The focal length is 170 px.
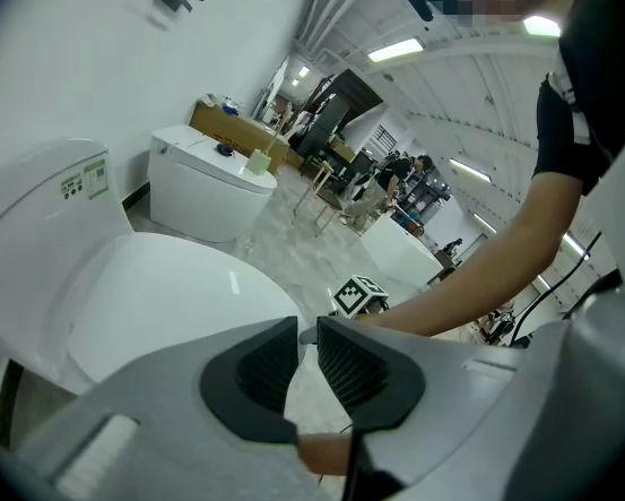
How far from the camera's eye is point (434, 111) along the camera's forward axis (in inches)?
99.98

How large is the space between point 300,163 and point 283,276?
3.55m

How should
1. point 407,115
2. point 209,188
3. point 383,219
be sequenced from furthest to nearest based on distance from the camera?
point 407,115
point 383,219
point 209,188

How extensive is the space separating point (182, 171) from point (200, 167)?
9.4 centimetres

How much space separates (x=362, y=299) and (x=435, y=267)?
3.13m

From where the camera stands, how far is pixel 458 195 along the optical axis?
4.31 meters

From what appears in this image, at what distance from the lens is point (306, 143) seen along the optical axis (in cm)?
372.9

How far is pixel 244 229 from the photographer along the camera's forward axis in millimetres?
1046

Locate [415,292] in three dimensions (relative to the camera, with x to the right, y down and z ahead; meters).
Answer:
(1.764, 0.743, 2.697)

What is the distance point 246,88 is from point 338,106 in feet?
8.00

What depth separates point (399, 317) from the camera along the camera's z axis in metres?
0.27

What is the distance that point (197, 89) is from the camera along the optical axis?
73.5 cm

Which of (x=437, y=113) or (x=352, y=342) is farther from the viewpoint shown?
(x=437, y=113)

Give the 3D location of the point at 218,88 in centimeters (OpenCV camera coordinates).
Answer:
(-84.2, -144.2, 102.1)

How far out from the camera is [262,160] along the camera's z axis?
2.713 ft

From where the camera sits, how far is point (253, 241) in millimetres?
1224

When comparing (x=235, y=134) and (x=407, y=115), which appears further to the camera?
(x=407, y=115)

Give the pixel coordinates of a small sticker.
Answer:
[81,183]
